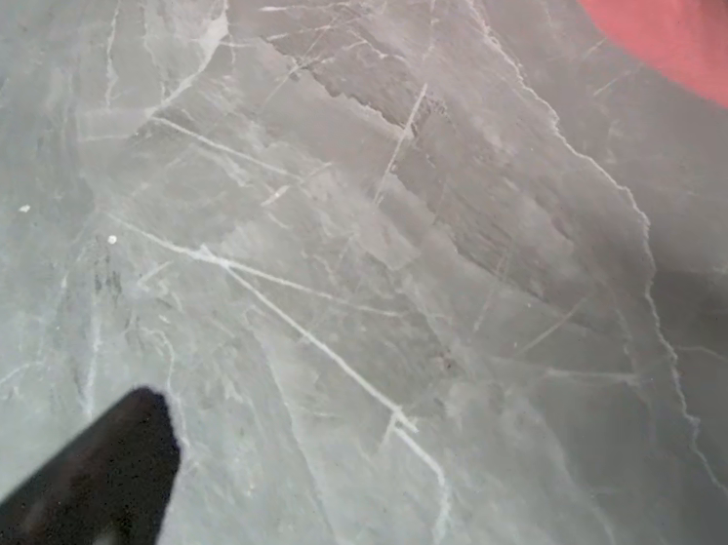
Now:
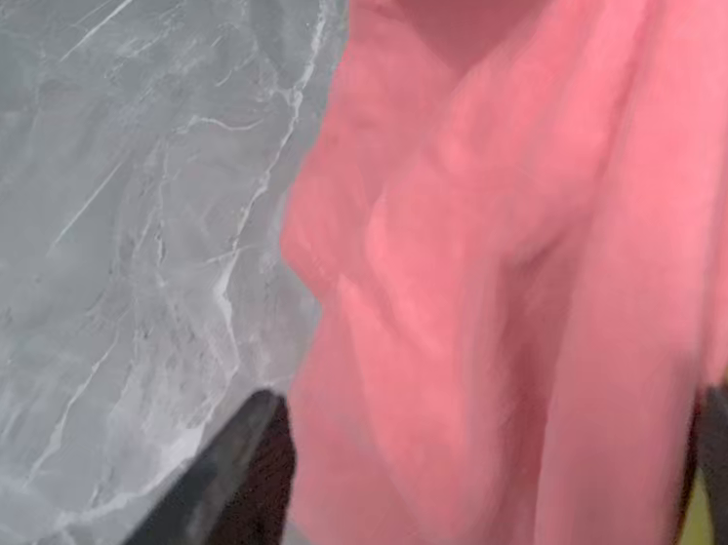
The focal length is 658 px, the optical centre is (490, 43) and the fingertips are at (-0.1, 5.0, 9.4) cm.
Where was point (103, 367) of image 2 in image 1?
[120, 19]
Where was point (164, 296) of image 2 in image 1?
out of view
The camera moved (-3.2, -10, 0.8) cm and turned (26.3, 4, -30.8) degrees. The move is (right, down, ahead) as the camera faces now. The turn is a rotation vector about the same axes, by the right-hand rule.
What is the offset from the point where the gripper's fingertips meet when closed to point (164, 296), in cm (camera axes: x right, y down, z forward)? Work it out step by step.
Same point in image 1: out of view, so can't triangulate
Depth ≈ 30.4 cm
Right of the camera ≈ -15.2 cm
Down from the camera ≈ 11.1 cm
Offset = (right, down, depth) − fingertips = (-15.2, 11.1, 30.4) − (-0.1, 5.0, 9.4) = (-15.1, 6.1, 21.0) cm
Is that point where the fingertips would close? no
